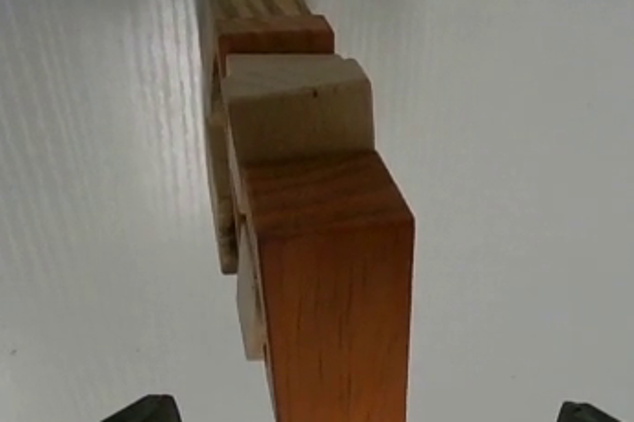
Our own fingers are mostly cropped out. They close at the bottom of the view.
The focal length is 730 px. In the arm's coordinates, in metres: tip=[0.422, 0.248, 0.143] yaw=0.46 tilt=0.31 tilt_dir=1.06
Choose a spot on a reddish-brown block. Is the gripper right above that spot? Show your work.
Reddish-brown block: at (335, 301)
Where the gripper would land: (350, 382)
Error right in the picture: about -0.002 m
Error up in the picture: about 0.022 m
Picture right, in the arm's axes = (cos(yaw), sin(yaw)) = (cos(0.46), sin(0.46)) = (0.896, 0.444)
Picture up, in the arm's axes = (-sin(yaw), cos(yaw)) = (-0.444, 0.896)
Move = error right * picture right + error up * picture up = -0.002 * (0.896, 0.444) + 0.022 * (-0.444, 0.896) = (-0.012, 0.019) m
Target = tip + move = (0.422, 0.248) + (-0.012, 0.019) = (0.410, 0.267) m
Length of the move = sqrt((-0.012)^2 + 0.019^2) = 0.022 m
Lined up (within 0.02 m)? 0.022 >= 0.02, so no
